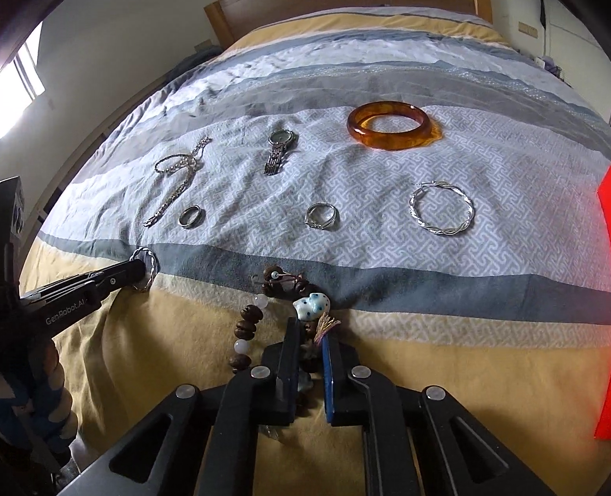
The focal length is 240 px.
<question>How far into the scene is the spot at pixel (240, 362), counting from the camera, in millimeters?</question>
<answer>~104 mm</answer>
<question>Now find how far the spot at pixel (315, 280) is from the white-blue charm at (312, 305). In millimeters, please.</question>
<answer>~15 mm</answer>
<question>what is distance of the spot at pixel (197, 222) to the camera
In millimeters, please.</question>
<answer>~171 mm</answer>
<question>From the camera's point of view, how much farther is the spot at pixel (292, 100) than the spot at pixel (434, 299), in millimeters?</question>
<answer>~154 mm</answer>
